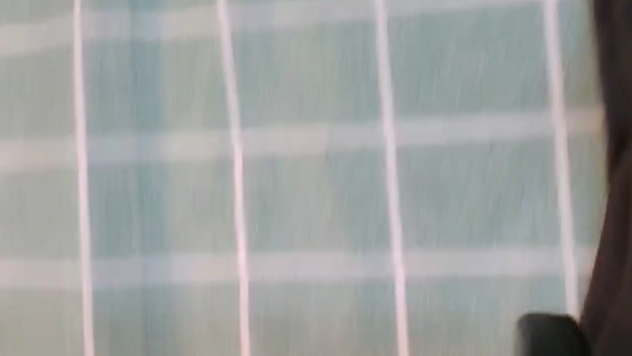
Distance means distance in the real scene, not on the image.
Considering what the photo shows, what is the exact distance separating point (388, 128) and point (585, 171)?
56mm

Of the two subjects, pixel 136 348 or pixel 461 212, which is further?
pixel 136 348

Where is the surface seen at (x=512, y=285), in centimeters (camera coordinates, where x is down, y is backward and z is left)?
(2.9, -24.5, -5.3)

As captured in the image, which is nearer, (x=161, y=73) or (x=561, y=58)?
(x=561, y=58)

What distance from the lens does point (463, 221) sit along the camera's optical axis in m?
0.25

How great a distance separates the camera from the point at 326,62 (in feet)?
0.86

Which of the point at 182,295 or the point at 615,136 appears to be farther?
the point at 182,295

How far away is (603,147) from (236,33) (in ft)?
0.36

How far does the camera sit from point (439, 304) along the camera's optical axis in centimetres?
25.2

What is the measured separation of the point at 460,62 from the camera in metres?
0.25

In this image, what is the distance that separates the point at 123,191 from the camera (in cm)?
28.6

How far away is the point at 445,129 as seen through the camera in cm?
25.1

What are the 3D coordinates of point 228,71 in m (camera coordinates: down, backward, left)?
(-0.031, -0.274, 0.026)

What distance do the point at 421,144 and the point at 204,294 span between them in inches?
3.13

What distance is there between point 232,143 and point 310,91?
0.03 metres

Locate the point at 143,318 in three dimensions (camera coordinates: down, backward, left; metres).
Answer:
(0.042, -0.285, 0.052)

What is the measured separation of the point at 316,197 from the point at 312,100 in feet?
0.09

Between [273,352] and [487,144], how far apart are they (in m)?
0.09

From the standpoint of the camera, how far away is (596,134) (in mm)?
236

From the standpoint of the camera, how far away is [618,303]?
0.23 m

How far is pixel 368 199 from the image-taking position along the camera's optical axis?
0.850 ft
